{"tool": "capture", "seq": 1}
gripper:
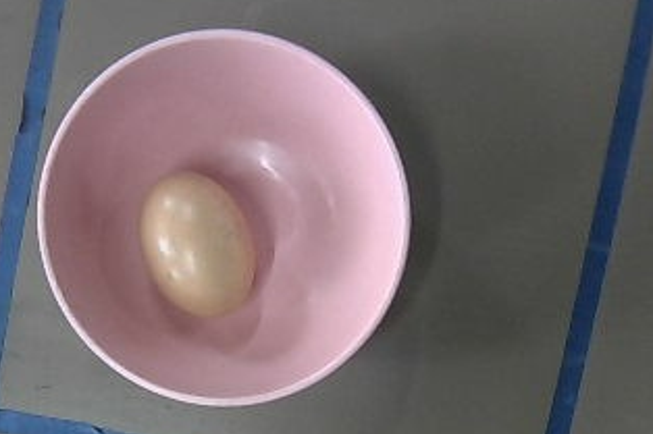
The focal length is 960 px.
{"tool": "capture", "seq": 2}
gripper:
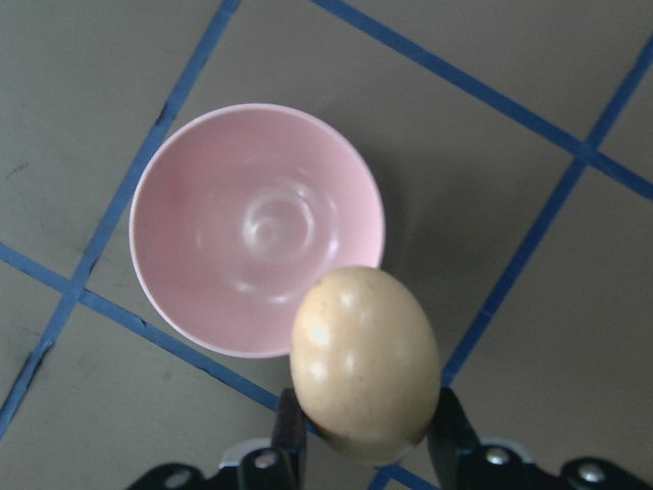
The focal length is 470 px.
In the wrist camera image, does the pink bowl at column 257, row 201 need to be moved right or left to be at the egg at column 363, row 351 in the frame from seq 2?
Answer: Right.
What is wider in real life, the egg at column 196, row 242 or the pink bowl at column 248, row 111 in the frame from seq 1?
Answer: The pink bowl.
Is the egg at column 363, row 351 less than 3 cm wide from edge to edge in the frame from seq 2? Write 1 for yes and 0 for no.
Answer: 0
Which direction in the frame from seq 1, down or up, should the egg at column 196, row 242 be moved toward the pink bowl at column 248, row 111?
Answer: Up.
